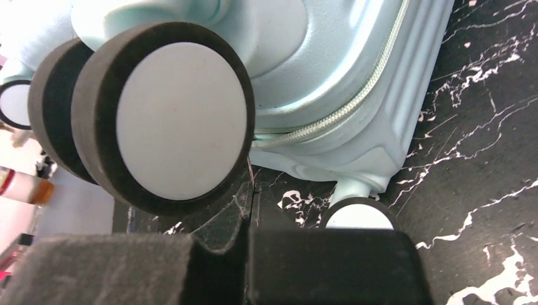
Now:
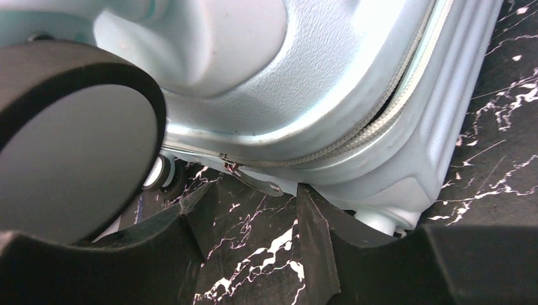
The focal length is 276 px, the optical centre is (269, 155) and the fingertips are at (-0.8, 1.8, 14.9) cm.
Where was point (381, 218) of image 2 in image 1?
[358, 184]
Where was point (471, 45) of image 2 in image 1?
[428, 35]
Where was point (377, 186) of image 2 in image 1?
[352, 155]
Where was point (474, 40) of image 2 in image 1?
[431, 31]
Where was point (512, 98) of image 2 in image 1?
[463, 79]
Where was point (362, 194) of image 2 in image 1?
[341, 162]
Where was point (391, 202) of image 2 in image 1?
[365, 169]
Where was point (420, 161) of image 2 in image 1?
[386, 134]
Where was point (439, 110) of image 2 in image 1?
[402, 91]
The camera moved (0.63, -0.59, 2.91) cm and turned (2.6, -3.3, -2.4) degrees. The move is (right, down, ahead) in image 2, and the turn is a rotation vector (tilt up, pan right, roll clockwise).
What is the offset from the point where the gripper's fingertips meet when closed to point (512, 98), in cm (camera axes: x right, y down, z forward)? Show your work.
Match in image 1: (463, 79)
Lens distortion: small
Corrected for the turn = (463, 79) rotated by (-2.6, 3.3, 2.4) degrees = (488, 98)
Shift in x = 488 - 512 = -24 px
Pixels from centre = 488 - 269 = 219 px
Depth = (focal length × move right - pixels from centre × move ahead) / shift = (276 × 0.63 - 219 × 2.91) / (-24) = (173.88 - 637.29) / (-24) = -463.41 / (-24) = 19.3 cm
Right of the camera ≈ 17.3 cm
Down from the camera ≈ -4.1 cm
From the fingertips = (right, down, depth) - fingertips = (17.3, -4.1, 19.3) - (-0.8, 1.8, 14.9) = (18.1, -5.9, 4.4) cm
Would closing now pinch that exact spot? no
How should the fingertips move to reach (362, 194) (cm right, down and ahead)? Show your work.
Match in image 1: (341, 162)
Lens distortion: small
Corrected for the turn = (341, 162) rotated by (-2.6, 3.3, 2.4) degrees = (358, 178)
Shift in y = 178 - 194 = -16 px
Pixels from centre = 178 - 155 = 23 px
Depth = (focal length × move down - pixels from centre × move ahead) / shift = (276 × (-0.59) - 23 × 2.91) / (-16) = (-162.84 - 66.93) / (-16) = -229.77 / (-16) = 14.4 cm
Right of the camera = (x - centre x) × depth / focal length = (362 - 269) × 14.4 / 276 = 4.9 cm
Down from the camera = (y - centre y) × depth / focal length = (194 - 155) × 14.4 / 276 = 2.0 cm
From the fingertips = (right, down, depth) - fingertips = (4.9, 2.0, 14.4) - (-0.8, 1.8, 14.9) = (5.7, 0.2, -0.5) cm
Would closing now pinch that exact spot? no
